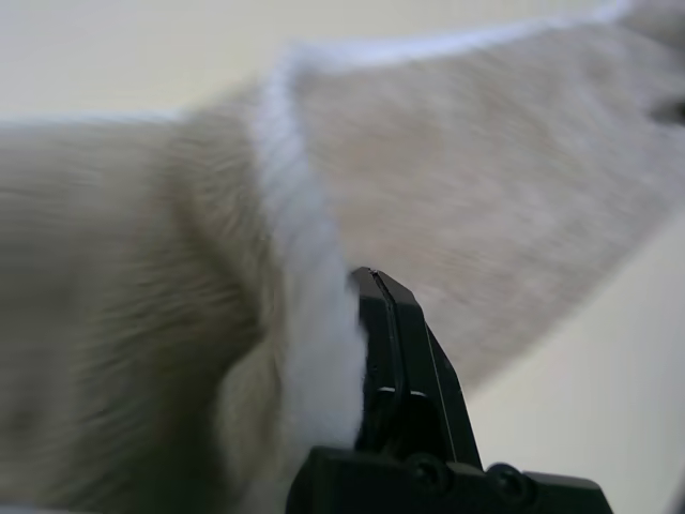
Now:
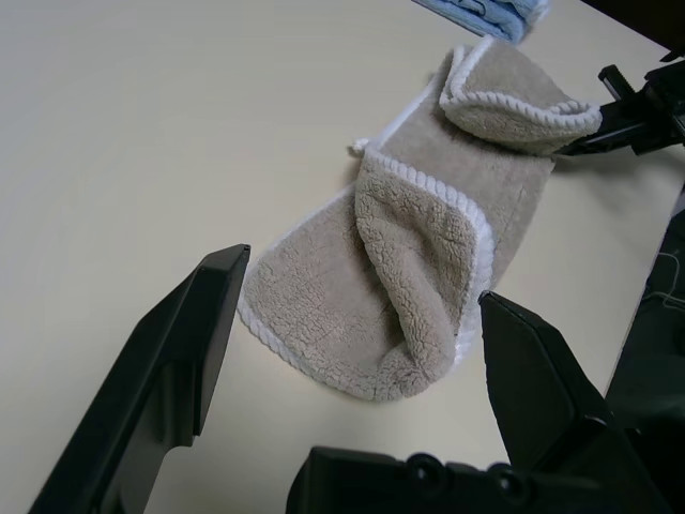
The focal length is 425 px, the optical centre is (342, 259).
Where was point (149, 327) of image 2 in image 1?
on the gripper
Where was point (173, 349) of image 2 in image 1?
on the gripper
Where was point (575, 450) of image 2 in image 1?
on the gripper
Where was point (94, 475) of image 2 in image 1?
on the gripper
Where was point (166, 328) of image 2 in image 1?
on the gripper
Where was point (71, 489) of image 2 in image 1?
on the gripper
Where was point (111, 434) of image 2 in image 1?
on the gripper
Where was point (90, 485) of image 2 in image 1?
on the gripper
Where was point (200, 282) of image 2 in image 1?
on the gripper
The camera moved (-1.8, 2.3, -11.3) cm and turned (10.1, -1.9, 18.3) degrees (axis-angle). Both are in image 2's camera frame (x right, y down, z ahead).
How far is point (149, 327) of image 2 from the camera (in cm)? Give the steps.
Same point in image 1: it moves with the camera, so can't triangulate
Estimated depth ≈ 8.2 cm
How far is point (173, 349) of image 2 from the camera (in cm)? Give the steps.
Same point in image 1: it moves with the camera, so can't triangulate
Estimated depth ≈ 7.8 cm
